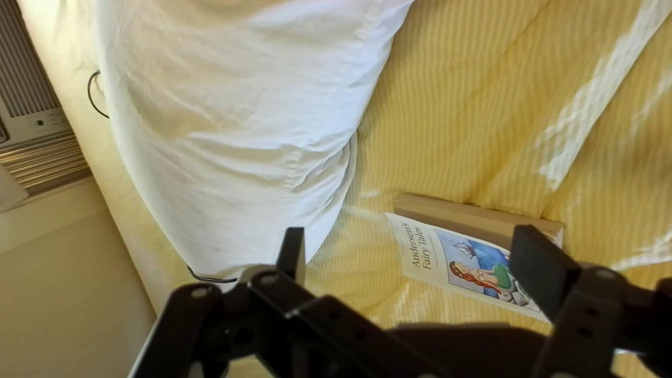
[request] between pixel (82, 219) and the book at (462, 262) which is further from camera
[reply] pixel (82, 219)
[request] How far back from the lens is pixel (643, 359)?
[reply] 0.117 metres
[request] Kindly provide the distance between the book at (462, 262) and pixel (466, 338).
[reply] 0.400 metres
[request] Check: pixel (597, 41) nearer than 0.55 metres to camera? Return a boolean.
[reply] true
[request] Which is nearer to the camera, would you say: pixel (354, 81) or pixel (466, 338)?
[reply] pixel (466, 338)
